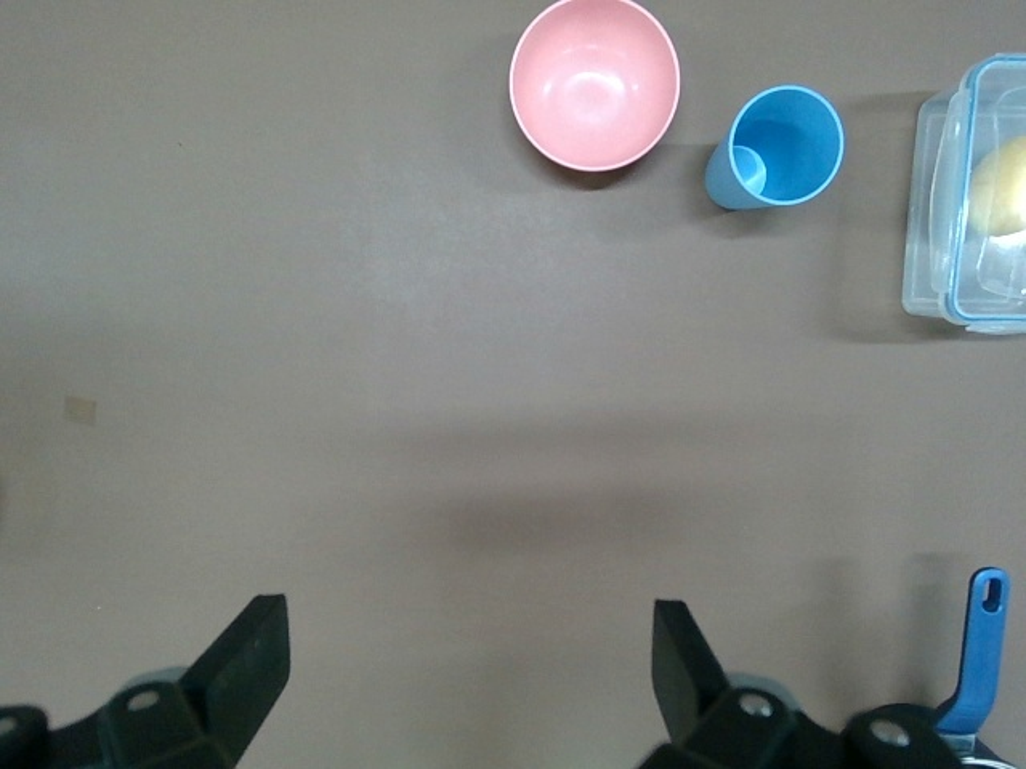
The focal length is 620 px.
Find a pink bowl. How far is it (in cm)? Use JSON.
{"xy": [593, 71], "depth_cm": 52.0}
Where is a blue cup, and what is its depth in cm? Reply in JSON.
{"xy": [781, 151], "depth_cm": 50.8}
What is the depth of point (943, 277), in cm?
49.2
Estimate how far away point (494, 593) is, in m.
0.590
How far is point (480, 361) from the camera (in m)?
0.564
